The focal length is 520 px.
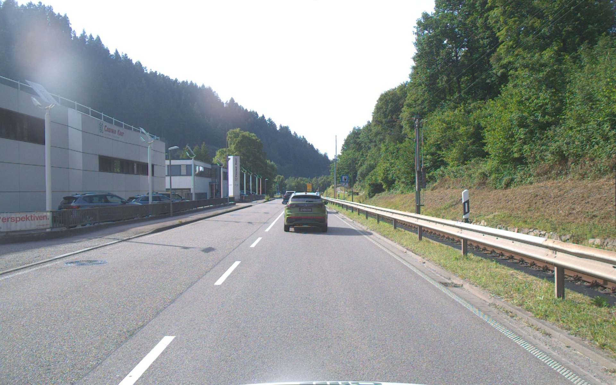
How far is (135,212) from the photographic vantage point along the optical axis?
76.5 ft

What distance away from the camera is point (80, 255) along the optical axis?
1202 centimetres

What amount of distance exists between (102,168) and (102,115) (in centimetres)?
446

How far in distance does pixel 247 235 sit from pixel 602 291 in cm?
1246

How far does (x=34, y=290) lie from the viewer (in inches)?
305

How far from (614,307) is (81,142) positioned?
122ft

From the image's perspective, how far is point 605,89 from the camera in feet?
80.7

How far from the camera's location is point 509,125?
35.1 meters

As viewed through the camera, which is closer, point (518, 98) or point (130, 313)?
point (130, 313)

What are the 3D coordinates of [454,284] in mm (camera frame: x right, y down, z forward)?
(2404, 1535, 8808)

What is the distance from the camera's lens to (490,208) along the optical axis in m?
31.1

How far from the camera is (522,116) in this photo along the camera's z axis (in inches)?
1320

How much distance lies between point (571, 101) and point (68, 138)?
1241 inches

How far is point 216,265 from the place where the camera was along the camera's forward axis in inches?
423

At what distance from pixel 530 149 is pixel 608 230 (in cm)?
1552

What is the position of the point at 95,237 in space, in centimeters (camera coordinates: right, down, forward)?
(-687, 144, 1638)

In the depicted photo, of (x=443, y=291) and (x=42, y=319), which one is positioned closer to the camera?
(x=42, y=319)

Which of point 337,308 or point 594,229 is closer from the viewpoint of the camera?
point 337,308

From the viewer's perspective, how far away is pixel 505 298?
286 inches

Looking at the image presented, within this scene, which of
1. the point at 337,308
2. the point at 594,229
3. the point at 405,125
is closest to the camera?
the point at 337,308

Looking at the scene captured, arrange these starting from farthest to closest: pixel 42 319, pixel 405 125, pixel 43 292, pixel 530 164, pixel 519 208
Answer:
pixel 405 125 > pixel 530 164 > pixel 519 208 > pixel 43 292 > pixel 42 319

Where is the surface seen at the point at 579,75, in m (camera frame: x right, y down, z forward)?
(15.27, -6.21, 29.65)

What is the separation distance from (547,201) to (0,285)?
2365 cm
